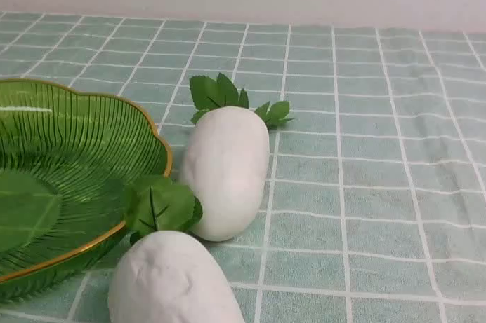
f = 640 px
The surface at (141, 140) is 2.6 cm above the work surface.
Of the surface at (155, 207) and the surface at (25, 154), the surface at (25, 154) is lower.
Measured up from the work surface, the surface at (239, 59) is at 0.0 cm.
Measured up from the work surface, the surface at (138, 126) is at 3.1 cm.
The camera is 22.8 cm above the work surface.
